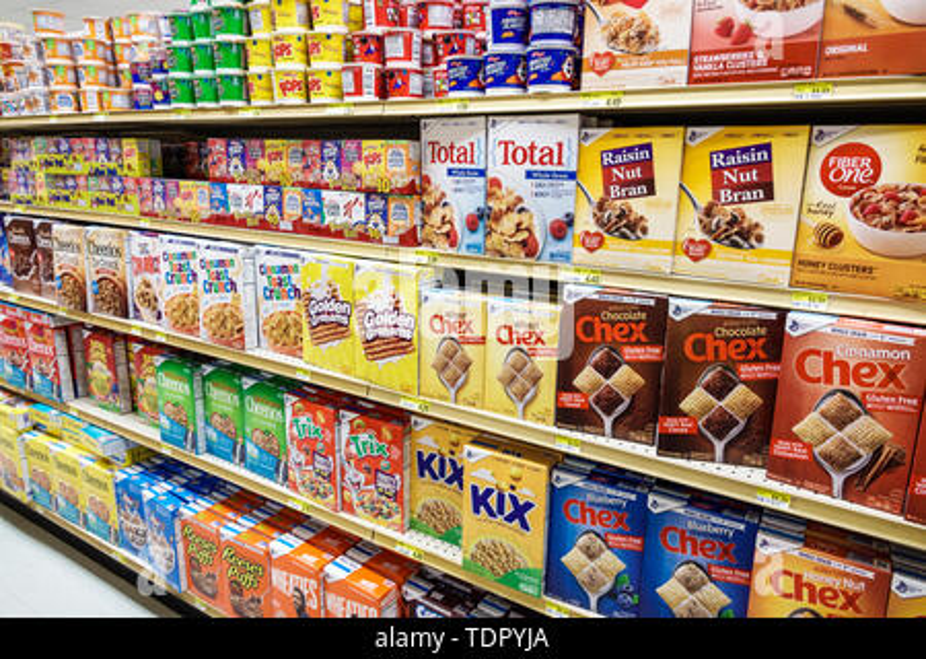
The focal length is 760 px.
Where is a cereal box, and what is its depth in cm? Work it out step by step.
Location: (719, 382)
Endpoints: (713, 460), (725, 303)
Span in the image = sqrt((725 - 713)**2 + (460 - 303)**2) = 157 px
Actual span ~ 27.8 cm
Distance = focal length * actual span / span in the image = 760 * 27.8 / 157 = 134.6 cm
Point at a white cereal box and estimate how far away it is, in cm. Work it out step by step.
Location: (531, 186)
Endpoints: (527, 258), (536, 116)
Span in the image = sqrt((536 - 527)**2 + (258 - 116)**2) = 142 px
Actual span ~ 28.0 cm
Distance = focal length * actual span / span in the image = 760 * 28.0 / 142 = 149.9 cm
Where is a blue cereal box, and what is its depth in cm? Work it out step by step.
Location: (597, 538)
Endpoints: (593, 464), (601, 614)
Span in the image = sqrt((601 - 593)**2 + (614 - 464)**2) = 150 px
Actual span ~ 30.2 cm
Distance = focal length * actual span / span in the image = 760 * 30.2 / 150 = 153.0 cm
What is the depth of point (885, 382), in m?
1.202
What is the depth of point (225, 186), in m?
1.950
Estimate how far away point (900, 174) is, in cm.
117.2
